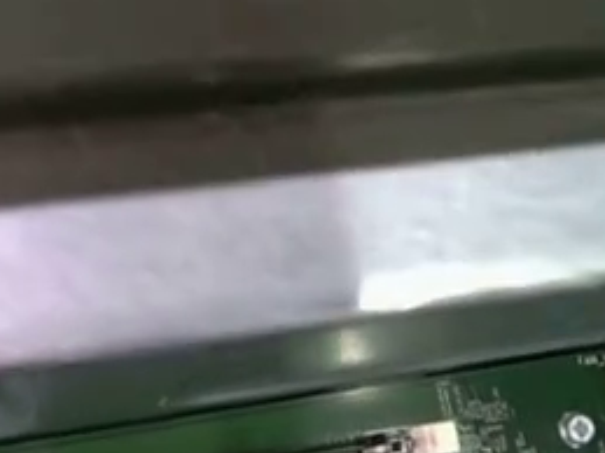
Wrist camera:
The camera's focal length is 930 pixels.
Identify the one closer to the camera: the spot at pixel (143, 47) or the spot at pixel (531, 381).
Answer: The spot at pixel (143, 47).
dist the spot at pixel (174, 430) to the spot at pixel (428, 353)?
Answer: 52 millimetres.
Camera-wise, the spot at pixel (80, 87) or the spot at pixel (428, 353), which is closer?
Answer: The spot at pixel (80, 87).
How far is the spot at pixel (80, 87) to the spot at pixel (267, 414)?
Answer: 155 millimetres.
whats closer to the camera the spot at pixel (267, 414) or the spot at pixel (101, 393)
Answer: The spot at pixel (101, 393).
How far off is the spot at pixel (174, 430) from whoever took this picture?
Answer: 179 millimetres.
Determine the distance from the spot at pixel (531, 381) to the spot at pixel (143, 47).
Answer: 181 millimetres.
